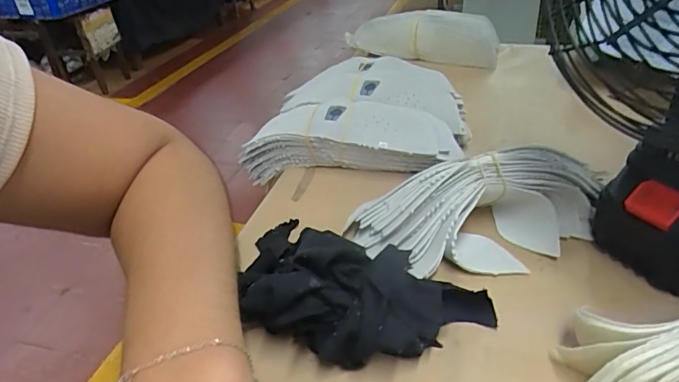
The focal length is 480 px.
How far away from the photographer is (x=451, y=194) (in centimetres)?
33.8

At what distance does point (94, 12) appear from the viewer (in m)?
2.537

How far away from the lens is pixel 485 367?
267 mm

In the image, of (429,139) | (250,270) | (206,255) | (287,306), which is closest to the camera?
(206,255)

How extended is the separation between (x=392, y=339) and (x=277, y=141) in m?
0.247

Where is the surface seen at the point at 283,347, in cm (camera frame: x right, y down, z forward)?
(-3.4, 9.4, 29.0)

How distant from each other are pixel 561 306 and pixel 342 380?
144mm

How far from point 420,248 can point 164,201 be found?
16.8 cm

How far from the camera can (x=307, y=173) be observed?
458 millimetres

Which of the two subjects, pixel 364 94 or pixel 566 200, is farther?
pixel 364 94

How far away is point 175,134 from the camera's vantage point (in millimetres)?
312

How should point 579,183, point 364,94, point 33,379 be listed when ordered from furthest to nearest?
point 33,379
point 364,94
point 579,183

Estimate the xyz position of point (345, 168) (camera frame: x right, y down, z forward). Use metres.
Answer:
(0.006, -0.021, 0.450)

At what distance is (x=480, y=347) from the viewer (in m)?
0.279

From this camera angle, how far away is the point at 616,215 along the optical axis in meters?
0.321

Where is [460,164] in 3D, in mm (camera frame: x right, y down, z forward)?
(87, -19, 348)

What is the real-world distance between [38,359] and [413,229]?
4.239 ft

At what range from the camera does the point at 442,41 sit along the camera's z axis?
655 mm

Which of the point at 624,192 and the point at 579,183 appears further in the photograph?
the point at 579,183

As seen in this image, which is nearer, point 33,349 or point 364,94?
point 364,94

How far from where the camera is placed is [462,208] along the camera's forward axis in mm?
331

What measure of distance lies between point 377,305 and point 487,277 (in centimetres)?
9.7

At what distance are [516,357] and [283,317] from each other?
5.26 inches
